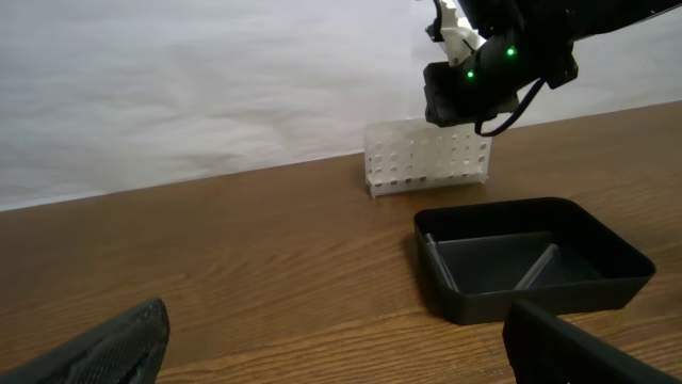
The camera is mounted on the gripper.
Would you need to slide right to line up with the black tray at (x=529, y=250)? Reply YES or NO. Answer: YES.
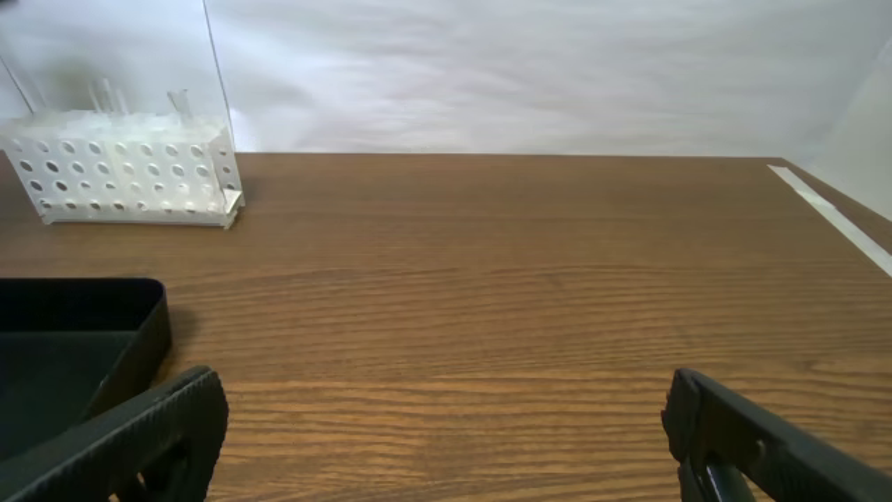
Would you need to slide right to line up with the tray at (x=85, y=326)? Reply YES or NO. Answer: NO.
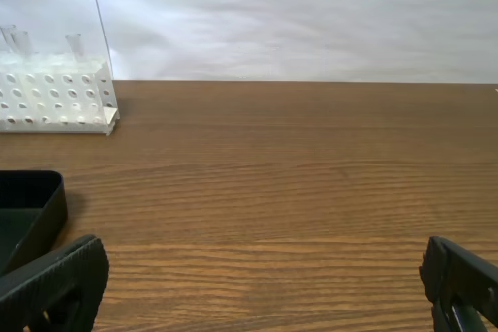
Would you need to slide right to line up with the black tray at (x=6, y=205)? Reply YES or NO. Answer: NO.
